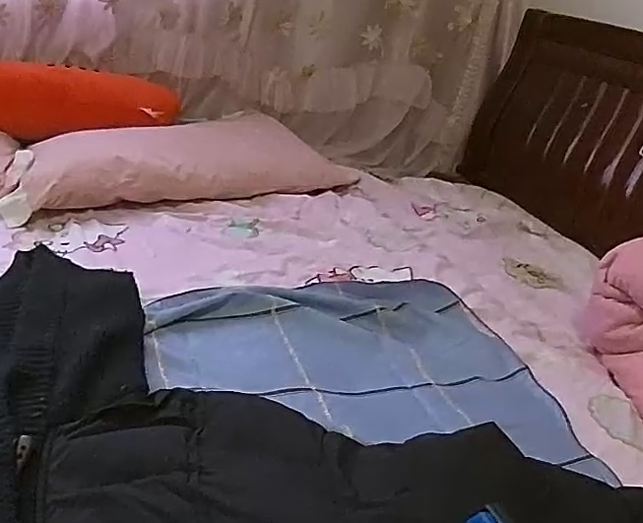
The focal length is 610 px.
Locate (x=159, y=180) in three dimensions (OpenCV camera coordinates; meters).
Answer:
(-0.290, -0.151, 1.065)

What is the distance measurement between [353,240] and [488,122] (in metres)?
0.901

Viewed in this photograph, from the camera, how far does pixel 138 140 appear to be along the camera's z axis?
44.08 inches

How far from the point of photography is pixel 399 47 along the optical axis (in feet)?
5.081

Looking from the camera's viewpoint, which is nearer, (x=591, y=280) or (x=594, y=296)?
(x=594, y=296)

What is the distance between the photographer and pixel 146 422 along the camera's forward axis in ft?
1.612

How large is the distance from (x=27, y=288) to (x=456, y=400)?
514 millimetres

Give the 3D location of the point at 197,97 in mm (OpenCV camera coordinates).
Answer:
(-291, -409, 1429)

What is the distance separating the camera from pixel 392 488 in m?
0.422

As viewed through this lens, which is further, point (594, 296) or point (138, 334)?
point (594, 296)

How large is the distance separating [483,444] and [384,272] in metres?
0.521

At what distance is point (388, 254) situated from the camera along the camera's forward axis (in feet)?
3.415

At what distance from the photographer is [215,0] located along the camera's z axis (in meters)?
1.349

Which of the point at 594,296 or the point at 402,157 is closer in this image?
the point at 594,296

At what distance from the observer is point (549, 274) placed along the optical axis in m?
1.115

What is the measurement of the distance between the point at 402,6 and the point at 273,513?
1.429 meters

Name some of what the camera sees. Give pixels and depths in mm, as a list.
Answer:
- wooden headboard (594, 116): 1416 mm

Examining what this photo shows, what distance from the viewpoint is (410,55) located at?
61.77 inches
